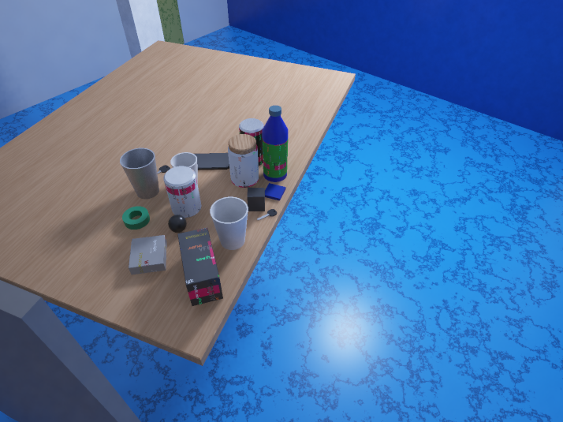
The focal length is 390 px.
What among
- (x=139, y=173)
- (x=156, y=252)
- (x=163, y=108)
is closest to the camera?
(x=156, y=252)

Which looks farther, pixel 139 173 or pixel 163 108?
pixel 163 108

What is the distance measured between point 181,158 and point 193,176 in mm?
148

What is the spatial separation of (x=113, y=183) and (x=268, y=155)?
429 mm

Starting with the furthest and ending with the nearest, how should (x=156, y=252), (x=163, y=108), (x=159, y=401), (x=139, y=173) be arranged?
(x=159, y=401) → (x=163, y=108) → (x=139, y=173) → (x=156, y=252)

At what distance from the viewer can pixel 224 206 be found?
0.872 meters

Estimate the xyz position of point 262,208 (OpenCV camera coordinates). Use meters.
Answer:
(-0.049, -0.006, 0.969)

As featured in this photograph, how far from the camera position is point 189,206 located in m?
0.929

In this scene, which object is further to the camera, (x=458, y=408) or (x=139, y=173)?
(x=458, y=408)

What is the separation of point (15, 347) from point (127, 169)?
605mm

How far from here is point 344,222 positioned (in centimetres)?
222.1

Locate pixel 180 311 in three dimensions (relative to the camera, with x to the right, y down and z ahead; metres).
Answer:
(-0.205, 0.202, 0.774)

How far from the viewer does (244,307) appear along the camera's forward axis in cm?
182.6

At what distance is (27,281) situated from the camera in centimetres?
81.8

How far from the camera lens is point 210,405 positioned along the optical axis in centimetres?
151.4

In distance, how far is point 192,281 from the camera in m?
0.732

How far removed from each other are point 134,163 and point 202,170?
0.600 ft

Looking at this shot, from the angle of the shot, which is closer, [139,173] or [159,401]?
[139,173]

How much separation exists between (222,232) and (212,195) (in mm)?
208

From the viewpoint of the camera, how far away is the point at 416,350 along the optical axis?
1.690 metres

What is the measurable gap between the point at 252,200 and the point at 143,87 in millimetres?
769

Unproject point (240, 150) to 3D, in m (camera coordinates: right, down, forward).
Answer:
(-0.101, -0.148, 0.948)

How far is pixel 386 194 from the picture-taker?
239.4 centimetres
